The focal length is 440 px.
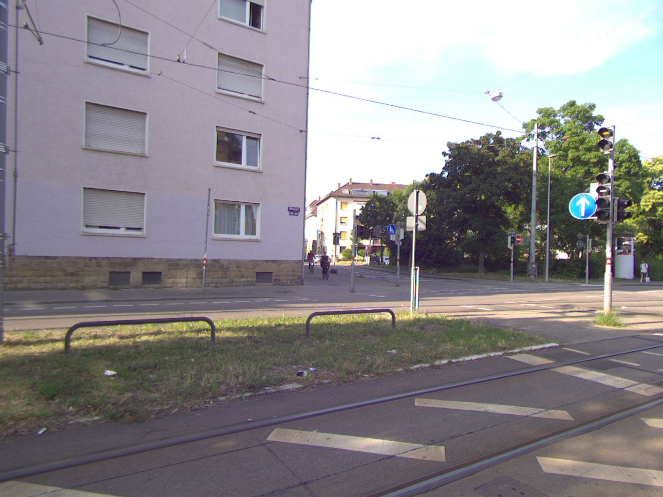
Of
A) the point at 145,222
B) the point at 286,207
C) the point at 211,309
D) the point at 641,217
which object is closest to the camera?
the point at 211,309

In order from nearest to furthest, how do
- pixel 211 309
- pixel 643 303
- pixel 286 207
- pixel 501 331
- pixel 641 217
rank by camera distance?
pixel 501 331
pixel 211 309
pixel 643 303
pixel 286 207
pixel 641 217

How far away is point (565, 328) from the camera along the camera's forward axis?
8.86 m

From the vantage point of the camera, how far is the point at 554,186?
103ft

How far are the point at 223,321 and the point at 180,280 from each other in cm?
975

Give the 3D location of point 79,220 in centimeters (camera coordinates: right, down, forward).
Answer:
(-879, -95, 1554)

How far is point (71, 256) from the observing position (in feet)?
50.2

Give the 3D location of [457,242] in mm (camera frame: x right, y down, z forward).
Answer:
(13879, -672, 47604)

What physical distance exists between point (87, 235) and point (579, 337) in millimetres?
15379

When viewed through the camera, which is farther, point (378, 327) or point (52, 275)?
point (52, 275)

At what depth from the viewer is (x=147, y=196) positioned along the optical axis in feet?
54.4

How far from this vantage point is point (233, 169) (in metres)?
18.3

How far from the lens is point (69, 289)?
14.5 meters

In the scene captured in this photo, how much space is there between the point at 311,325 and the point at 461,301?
7.31 metres

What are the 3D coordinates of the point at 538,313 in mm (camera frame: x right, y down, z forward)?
(5153, 1563, 10691)

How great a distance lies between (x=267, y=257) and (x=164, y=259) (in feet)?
14.0

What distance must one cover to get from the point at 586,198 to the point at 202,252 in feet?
40.5

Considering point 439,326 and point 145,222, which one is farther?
point 145,222

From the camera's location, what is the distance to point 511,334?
7.69 m

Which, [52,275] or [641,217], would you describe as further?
[641,217]

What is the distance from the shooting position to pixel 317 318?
8755 mm

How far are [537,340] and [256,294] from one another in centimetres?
1046

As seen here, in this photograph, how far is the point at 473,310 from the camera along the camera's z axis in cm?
1116
